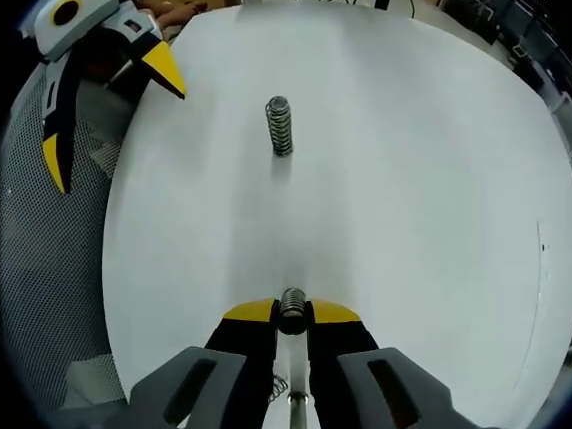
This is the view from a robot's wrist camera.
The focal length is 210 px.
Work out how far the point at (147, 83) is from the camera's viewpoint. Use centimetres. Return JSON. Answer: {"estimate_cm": 21.2}
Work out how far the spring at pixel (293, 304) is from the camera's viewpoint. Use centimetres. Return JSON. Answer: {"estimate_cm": 11.7}
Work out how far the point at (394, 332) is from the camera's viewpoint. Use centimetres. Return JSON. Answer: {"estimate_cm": 13.3}
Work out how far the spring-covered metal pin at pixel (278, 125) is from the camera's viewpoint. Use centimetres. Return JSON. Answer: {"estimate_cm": 13.0}
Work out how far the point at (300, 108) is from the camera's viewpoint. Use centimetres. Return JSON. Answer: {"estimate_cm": 18.1}
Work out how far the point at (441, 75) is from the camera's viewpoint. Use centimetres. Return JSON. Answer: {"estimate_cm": 19.4}
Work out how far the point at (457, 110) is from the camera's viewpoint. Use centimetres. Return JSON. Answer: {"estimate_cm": 17.9}
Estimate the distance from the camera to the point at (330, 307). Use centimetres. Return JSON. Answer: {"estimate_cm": 10.0}
